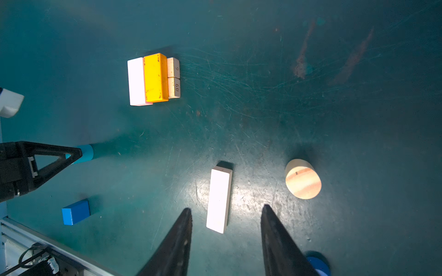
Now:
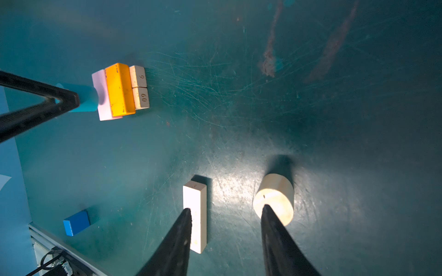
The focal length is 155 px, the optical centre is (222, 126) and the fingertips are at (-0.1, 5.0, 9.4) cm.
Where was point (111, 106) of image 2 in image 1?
[146, 92]
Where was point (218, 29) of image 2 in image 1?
[257, 35]
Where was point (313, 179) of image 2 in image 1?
[331, 163]
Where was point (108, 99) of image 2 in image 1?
[143, 86]
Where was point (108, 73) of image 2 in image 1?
[147, 61]
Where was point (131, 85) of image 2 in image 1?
[167, 74]
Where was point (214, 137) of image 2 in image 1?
[245, 127]
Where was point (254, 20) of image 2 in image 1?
[290, 32]
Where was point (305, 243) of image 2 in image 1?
[321, 218]
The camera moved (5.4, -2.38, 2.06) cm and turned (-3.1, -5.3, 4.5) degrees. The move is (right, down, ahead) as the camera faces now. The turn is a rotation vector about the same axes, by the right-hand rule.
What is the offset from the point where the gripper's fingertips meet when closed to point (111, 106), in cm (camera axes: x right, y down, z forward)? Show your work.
In image 1: (146, 92)
Lens distortion: small
Corrected for the turn = (146, 92) rotated by (3.1, 5.3, -4.5) degrees = (160, 90)
Disparity in x = 160 - 111 = 49 px
Pixels from centre = 160 - 222 = -62 px
Depth = (focal length × move right - pixels from centre × move ahead) / disparity = (155 × 5.4 - (-62) × 2.06) / 49 = (837 - (-127.72)) / 49 = 964.72 / 49 = 19.7 cm
Right of the camera ≈ -14.2 cm
Down from the camera ≈ -2.4 cm
Offset = (right, down, depth) - fingertips = (-14.2, -2.4, 19.7) - (-0.1, 5.0, 9.4) = (-14.1, -7.4, 10.3) cm
Between the fingers? no
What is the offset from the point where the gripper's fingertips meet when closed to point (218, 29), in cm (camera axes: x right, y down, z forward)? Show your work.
In image 1: (257, 35)
Lens distortion: small
Corrected for the turn = (257, 35) rotated by (3.1, 5.3, -4.5) degrees = (266, 18)
Disparity in x = 266 - 218 = 48 px
Pixels from centre = 266 - 222 = 44 px
Depth = (focal length × move right - pixels from centre × move ahead) / disparity = (155 × 5.4 - 44 × 2.06) / 48 = (837 - 90.64) / 48 = 746.36 / 48 = 15.5 cm
Right of the camera ≈ -0.5 cm
Down from the camera ≈ -9.1 cm
Offset = (right, down, depth) - fingertips = (-0.5, -9.1, 15.5) - (-0.1, 5.0, 9.4) = (-0.4, -14.1, 6.1) cm
Between the fingers? no
